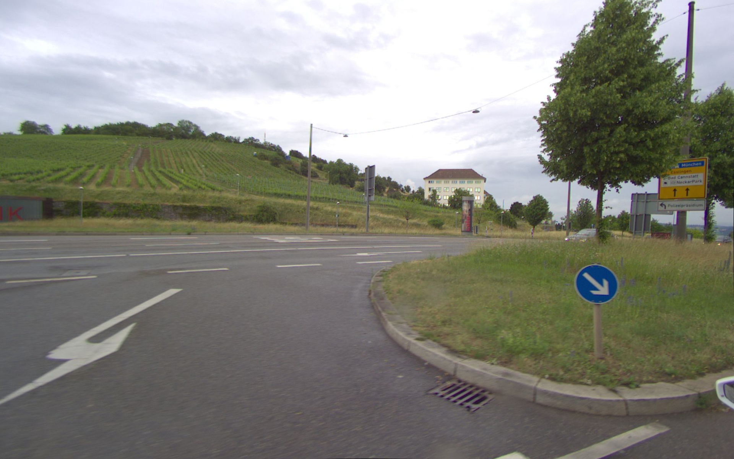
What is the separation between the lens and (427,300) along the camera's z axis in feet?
21.4

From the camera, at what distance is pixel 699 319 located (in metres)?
5.77

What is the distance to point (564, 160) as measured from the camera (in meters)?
14.6

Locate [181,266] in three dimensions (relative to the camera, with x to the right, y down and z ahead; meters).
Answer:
(-5.06, 0.88, 10.13)

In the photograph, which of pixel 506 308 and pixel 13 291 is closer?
pixel 506 308

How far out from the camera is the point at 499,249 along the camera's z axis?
1364cm

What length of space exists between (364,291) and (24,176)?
253 ft

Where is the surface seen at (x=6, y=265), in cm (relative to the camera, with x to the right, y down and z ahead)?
(-880, 77, 912)

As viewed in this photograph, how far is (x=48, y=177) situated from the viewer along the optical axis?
55783 mm

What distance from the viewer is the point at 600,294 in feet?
13.5

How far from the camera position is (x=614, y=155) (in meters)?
13.2

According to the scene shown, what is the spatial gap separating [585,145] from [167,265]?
14.6 metres

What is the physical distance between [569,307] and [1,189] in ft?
209

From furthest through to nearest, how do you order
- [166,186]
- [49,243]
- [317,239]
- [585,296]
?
[166,186], [317,239], [49,243], [585,296]

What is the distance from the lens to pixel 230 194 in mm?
58944

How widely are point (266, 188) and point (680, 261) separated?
246 ft

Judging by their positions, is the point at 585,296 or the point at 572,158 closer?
the point at 585,296

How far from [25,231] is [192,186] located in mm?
52482

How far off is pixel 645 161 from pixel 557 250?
470 cm

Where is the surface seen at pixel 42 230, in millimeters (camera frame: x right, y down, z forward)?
(-16068, -77, 18474)

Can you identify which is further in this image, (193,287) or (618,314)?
(193,287)

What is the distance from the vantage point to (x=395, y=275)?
911 cm

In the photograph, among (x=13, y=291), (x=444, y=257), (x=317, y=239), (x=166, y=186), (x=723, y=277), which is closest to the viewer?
(x=13, y=291)
